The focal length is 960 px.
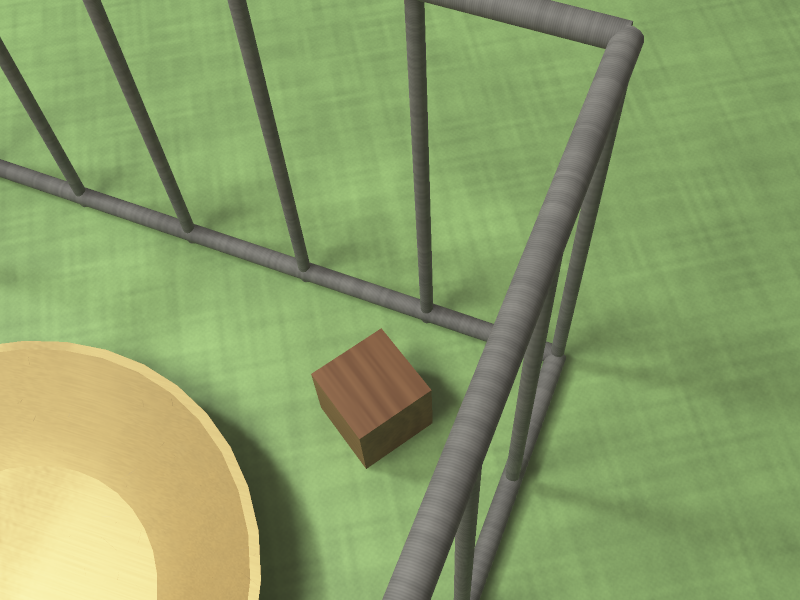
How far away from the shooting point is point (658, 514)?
296 millimetres

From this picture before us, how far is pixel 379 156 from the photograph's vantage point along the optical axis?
0.368m

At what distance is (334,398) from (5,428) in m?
0.109

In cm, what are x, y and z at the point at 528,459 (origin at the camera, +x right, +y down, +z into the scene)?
(4.0, 5.0, 30.0)

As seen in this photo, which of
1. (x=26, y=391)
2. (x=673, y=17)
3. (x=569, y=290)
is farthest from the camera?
(x=673, y=17)

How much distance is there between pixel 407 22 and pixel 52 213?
20.3cm

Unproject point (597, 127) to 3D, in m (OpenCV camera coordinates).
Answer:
(0.037, -0.032, 0.177)

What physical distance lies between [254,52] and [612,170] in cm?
16.6

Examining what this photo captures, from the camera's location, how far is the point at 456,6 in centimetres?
19.9

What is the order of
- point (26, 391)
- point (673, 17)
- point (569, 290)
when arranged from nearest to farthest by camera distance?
point (569, 290) → point (26, 391) → point (673, 17)

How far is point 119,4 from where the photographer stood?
16.32 inches

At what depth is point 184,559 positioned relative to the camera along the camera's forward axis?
0.939 feet

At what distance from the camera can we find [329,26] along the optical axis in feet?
1.321

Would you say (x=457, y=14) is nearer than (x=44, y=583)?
No

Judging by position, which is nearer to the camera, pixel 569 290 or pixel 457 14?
pixel 569 290

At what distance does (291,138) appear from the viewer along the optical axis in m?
0.374

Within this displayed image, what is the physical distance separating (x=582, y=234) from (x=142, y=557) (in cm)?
16.4

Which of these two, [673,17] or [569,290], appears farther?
[673,17]

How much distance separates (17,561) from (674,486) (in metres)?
0.204

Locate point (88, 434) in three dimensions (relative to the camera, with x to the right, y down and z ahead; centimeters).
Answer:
(-10.0, 4.3, 30.7)

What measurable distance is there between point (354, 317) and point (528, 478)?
0.082 meters

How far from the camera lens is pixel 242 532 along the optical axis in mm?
275

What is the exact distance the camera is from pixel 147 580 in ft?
0.947
